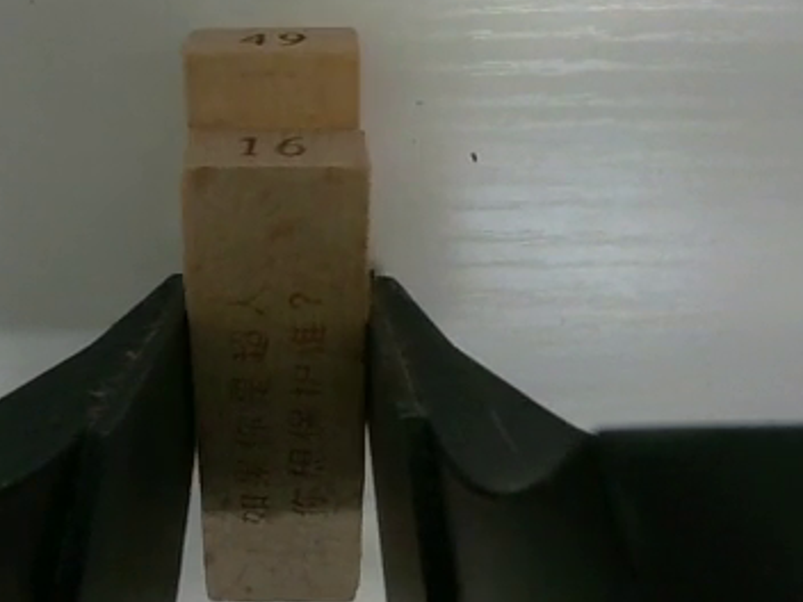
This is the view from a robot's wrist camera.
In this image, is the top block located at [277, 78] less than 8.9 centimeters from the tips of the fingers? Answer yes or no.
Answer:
Yes
